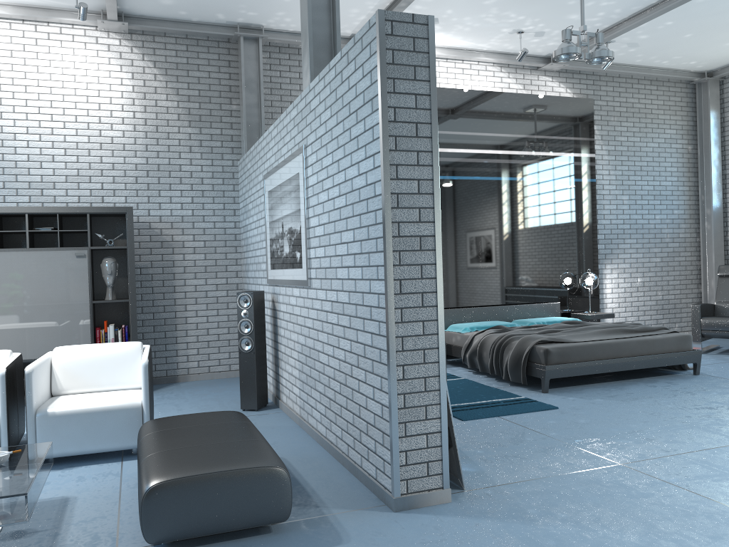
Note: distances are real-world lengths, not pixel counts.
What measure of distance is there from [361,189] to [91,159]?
4527 mm

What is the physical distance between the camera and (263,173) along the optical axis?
5994 millimetres

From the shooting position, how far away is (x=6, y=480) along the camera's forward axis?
291 centimetres

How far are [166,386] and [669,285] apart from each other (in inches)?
290

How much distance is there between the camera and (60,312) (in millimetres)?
6176

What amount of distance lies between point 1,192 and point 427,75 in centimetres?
525

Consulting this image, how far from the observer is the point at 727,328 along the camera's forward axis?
25.2 ft

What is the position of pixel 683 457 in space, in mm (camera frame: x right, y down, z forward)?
(1943, 1122, 3851)

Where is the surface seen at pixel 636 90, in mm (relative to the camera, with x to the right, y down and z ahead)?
(4046, -2713, 9380)

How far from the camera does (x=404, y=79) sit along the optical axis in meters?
3.18

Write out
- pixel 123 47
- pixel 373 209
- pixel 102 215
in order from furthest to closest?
1. pixel 123 47
2. pixel 102 215
3. pixel 373 209

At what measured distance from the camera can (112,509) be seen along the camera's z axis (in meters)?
3.31

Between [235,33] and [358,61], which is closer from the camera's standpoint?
[358,61]

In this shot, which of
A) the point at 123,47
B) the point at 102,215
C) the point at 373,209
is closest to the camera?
the point at 373,209

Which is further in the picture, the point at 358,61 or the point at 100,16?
the point at 100,16

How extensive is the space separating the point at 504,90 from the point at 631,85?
7.18 ft

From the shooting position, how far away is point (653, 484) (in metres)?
3.41

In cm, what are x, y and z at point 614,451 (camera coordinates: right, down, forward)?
(160, 113, 403)

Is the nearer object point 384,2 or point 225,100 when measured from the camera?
point 384,2

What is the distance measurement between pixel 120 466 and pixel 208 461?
4.72 ft

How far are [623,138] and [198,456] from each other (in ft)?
27.2

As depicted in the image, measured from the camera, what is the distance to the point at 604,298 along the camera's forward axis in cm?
916

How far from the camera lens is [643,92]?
9.42 metres
